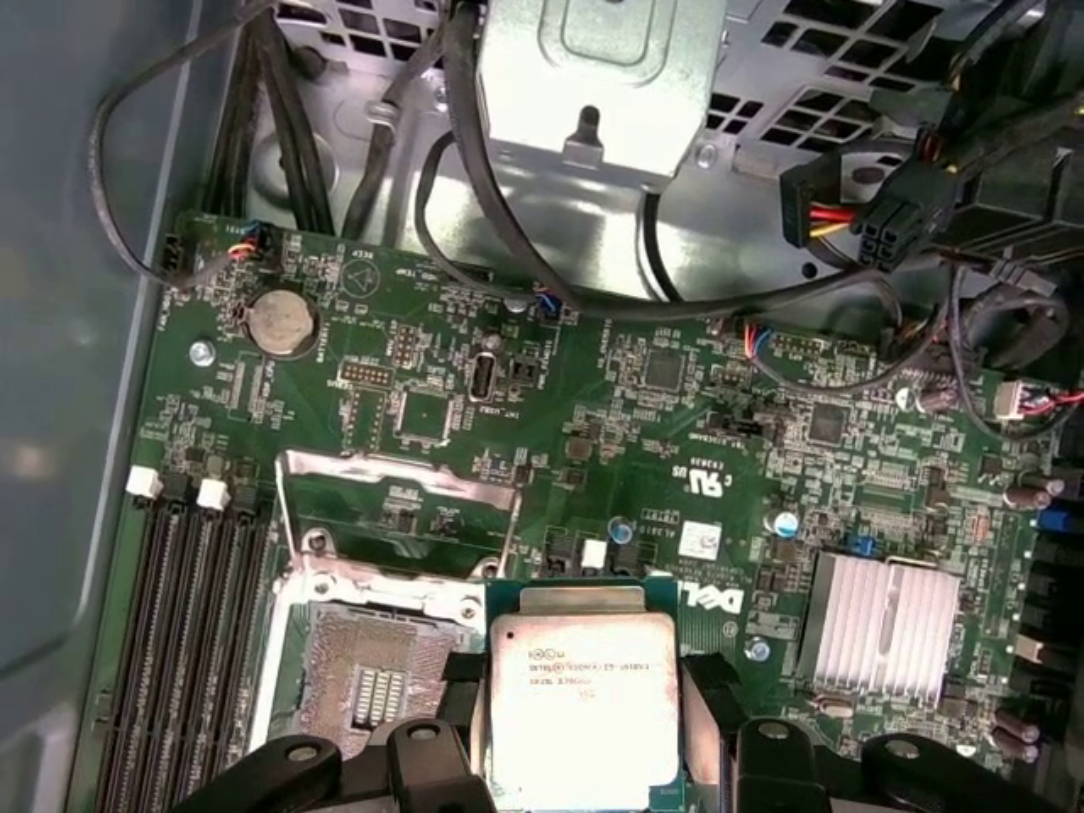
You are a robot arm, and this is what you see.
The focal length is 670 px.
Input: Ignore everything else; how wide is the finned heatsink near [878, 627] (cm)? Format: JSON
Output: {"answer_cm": 4.6}
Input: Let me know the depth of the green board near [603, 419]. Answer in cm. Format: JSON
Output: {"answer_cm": 21.9}
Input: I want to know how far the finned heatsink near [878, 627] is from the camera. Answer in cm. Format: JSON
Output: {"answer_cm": 21.6}
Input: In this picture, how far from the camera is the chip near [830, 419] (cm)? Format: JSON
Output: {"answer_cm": 22.4}
